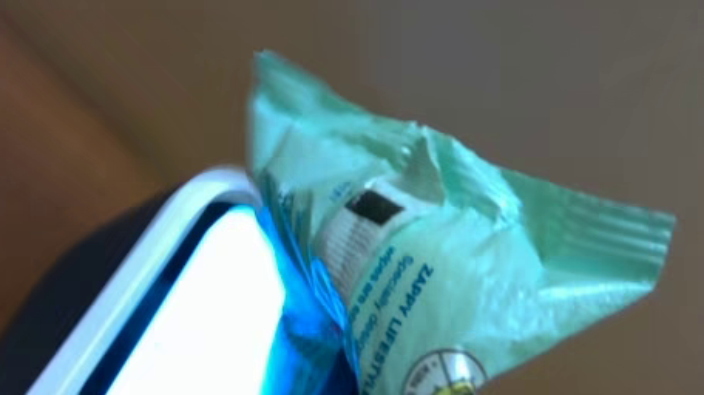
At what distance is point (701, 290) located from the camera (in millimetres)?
266

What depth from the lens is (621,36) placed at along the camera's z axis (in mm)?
186

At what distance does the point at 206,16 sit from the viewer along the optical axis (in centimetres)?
20.5

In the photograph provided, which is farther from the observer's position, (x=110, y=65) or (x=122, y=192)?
(x=122, y=192)

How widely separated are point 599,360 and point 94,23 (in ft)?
1.106

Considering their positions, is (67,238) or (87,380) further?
(67,238)

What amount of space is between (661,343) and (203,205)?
11.47 inches

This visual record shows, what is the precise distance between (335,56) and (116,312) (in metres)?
0.127

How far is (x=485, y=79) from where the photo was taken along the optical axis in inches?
8.07

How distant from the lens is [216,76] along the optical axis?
222 mm

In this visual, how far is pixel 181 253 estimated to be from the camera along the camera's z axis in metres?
0.148

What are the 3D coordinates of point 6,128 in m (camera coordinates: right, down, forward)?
(-0.138, -0.028, 0.212)

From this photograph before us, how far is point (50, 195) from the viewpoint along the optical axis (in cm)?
21.7

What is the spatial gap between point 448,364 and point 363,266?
0.020 meters

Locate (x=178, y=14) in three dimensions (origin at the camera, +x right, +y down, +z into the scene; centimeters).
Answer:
(-6.9, -7.4, 20.7)

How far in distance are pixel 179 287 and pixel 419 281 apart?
0.302 ft

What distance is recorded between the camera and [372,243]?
0.267ft

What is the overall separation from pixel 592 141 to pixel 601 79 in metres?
0.030

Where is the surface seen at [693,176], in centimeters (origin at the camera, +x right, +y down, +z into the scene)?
(16.1, -1.0, 22.1)

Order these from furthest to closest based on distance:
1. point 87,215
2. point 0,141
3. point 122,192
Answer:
point 122,192 > point 87,215 > point 0,141

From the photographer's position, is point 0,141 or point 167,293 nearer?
point 167,293

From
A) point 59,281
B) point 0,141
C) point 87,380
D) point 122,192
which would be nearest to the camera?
point 87,380

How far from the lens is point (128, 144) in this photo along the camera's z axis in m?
0.253
